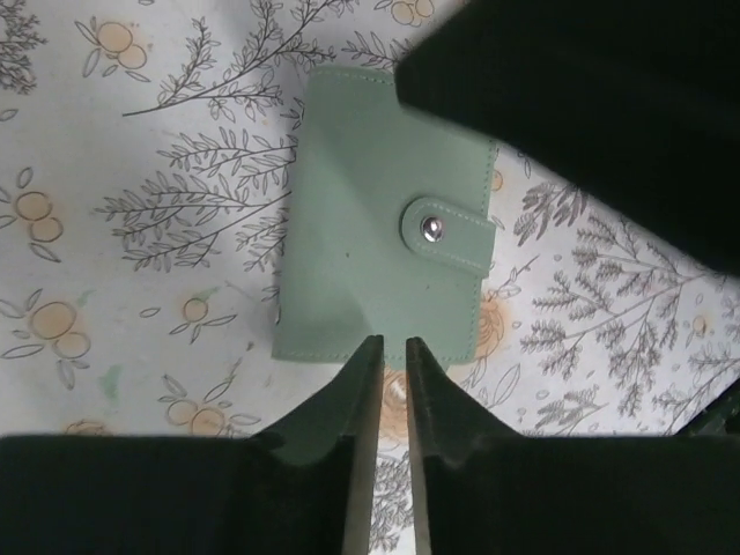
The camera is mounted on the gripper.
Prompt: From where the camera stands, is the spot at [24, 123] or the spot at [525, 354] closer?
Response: the spot at [24, 123]

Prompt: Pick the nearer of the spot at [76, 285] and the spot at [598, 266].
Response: the spot at [76, 285]

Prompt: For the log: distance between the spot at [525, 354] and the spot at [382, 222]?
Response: around 9.4 cm

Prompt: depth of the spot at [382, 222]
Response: around 18.5 cm

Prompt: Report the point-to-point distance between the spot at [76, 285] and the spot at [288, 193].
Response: around 7.6 cm

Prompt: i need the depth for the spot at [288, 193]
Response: around 18.7 cm

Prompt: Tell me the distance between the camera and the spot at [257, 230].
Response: around 18.5 cm

